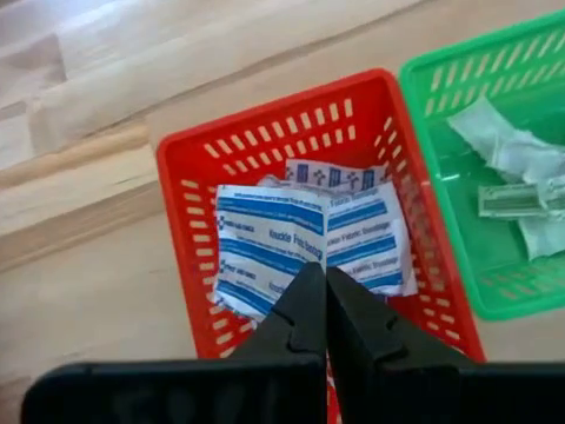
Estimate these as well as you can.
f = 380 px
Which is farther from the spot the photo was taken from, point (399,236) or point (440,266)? point (399,236)
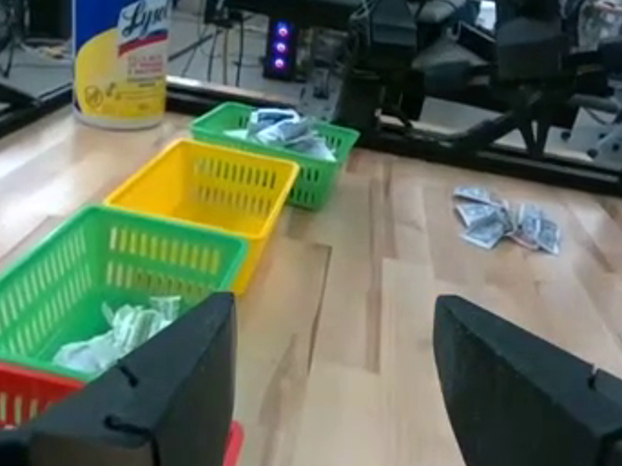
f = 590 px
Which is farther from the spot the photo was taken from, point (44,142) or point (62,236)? point (44,142)
